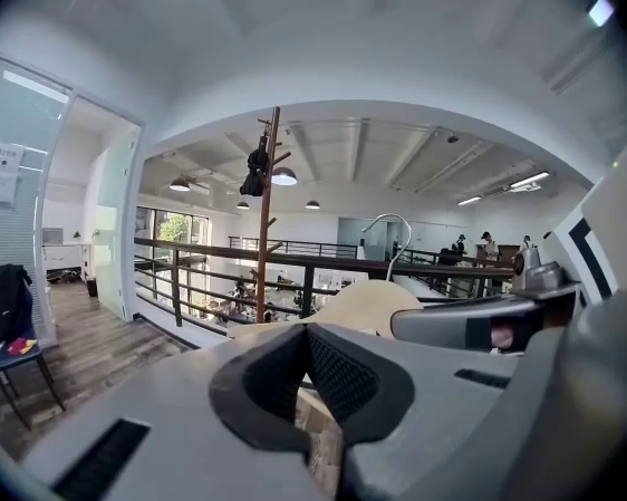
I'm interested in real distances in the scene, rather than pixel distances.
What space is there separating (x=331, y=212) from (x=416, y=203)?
3327 millimetres

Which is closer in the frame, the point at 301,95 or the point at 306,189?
the point at 301,95

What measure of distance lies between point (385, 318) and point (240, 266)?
7183 millimetres

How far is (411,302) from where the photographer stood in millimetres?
134

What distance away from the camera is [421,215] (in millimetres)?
5884

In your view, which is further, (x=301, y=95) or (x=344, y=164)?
(x=344, y=164)

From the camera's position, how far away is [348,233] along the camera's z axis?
6505 millimetres

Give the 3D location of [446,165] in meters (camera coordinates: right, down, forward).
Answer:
(3.829, -2.342, 3.808)

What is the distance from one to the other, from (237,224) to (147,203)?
11.771 feet

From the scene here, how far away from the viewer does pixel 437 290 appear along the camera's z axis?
375.2 centimetres

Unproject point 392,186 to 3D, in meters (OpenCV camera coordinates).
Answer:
(2.925, -2.313, 5.717)

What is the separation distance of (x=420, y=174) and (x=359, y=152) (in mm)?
2244

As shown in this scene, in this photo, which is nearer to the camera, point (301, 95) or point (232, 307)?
point (301, 95)

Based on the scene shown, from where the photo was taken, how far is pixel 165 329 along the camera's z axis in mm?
1322

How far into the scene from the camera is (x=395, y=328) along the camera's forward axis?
0.422ft

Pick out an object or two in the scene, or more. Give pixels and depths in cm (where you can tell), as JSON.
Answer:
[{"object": "hanger", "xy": [373, 304]}, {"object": "coat rack", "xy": [264, 218], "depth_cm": 68.8}]

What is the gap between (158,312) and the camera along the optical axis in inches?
59.52

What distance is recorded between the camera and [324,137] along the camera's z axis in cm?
369.2
